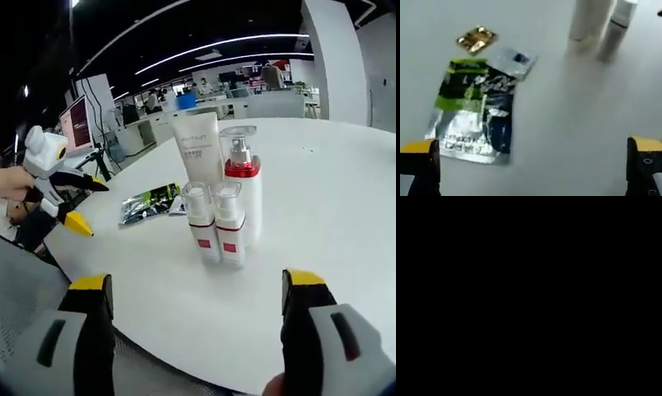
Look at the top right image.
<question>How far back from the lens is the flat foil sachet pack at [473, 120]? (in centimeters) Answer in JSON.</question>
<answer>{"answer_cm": 20.5}</answer>
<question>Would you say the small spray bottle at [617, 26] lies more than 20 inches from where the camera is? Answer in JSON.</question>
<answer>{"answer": false}</answer>
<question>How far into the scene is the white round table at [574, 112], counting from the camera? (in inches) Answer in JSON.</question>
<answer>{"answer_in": 8.5}</answer>
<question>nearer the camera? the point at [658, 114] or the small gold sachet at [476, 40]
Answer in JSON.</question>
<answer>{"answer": "point at [658, 114]"}</answer>
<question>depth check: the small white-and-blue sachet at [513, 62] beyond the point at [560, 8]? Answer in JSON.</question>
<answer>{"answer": false}</answer>
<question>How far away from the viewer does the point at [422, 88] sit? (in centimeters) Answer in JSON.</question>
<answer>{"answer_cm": 22.9}</answer>
